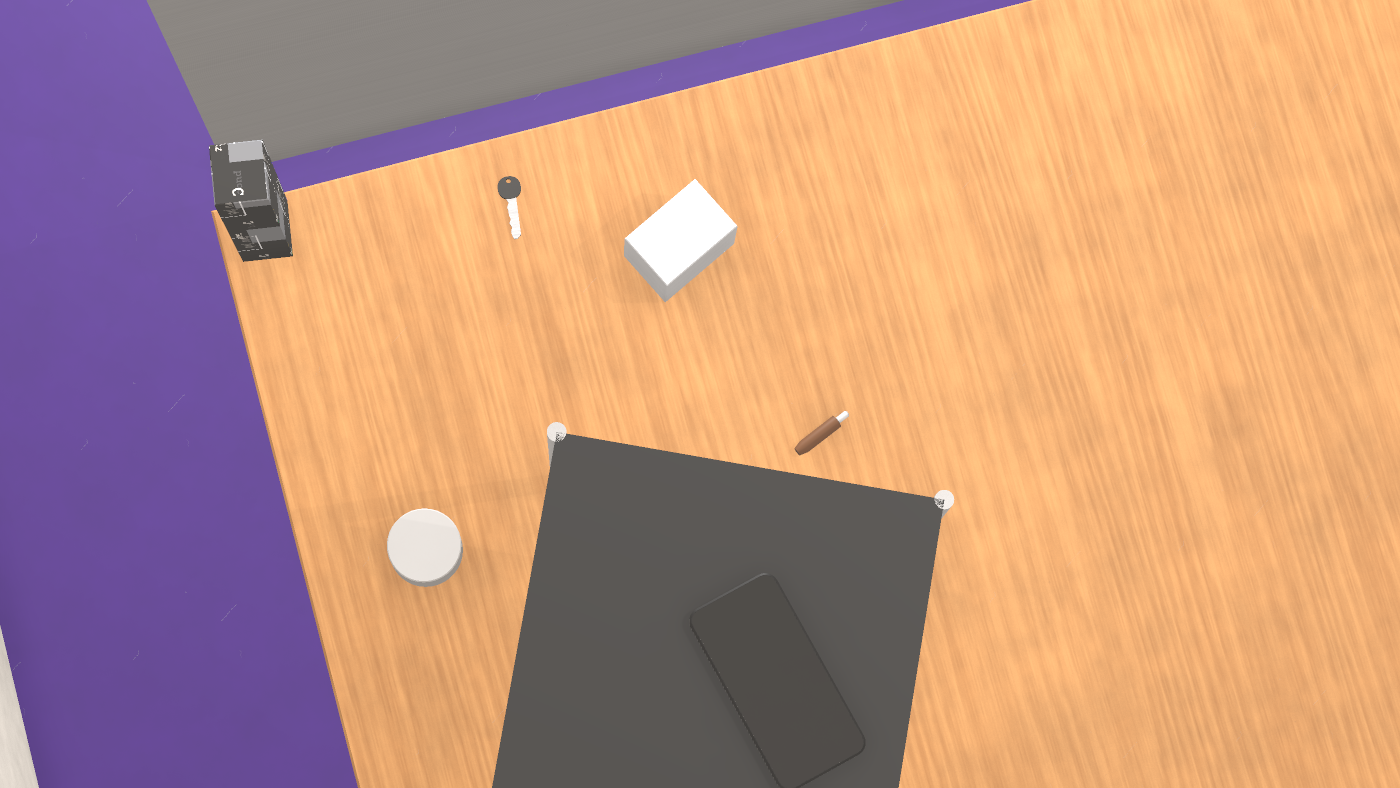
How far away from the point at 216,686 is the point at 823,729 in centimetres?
102.1

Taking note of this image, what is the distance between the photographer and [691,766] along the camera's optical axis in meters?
2.222

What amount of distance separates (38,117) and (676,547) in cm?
118.9

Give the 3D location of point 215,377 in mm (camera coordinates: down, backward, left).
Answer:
(-16, -3127, 481)

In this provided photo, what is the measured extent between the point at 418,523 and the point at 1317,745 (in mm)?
729

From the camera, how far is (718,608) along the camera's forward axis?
2233 mm

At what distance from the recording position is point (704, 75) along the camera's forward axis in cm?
319.8

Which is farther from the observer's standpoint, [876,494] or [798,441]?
[798,441]

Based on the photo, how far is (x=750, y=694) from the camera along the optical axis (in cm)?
222.4

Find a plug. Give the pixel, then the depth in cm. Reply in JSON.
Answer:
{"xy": [820, 433], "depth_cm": 250.4}

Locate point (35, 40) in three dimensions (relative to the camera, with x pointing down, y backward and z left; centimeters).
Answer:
(-35.7, -318.1, 67.1)

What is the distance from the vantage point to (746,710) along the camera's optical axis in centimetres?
222.2

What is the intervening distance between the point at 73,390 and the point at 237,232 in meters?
0.756

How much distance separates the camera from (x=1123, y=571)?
2.504 meters

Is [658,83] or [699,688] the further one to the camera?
[658,83]

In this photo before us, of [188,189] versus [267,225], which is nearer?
[267,225]

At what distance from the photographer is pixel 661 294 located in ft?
8.254

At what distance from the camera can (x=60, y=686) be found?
3.069 m

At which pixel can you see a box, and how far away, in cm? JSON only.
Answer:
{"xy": [680, 240], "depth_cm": 247.3}
